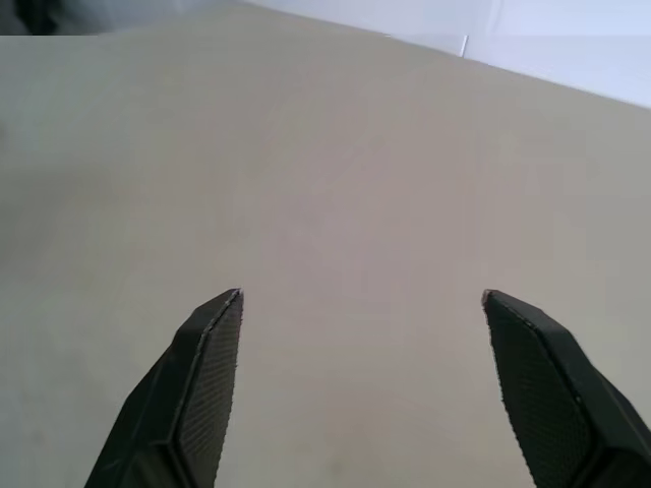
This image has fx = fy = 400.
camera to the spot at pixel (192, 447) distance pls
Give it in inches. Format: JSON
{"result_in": 3}

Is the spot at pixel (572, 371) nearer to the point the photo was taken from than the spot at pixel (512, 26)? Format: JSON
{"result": true}

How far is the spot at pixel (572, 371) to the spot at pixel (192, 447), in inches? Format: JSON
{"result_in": 3}

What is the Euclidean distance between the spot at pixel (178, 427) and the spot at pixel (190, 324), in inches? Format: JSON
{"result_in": 1}

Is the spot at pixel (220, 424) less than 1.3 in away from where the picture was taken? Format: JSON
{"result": false}

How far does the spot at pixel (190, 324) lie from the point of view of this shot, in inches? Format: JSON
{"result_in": 3}

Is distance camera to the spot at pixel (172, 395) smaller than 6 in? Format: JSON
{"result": true}

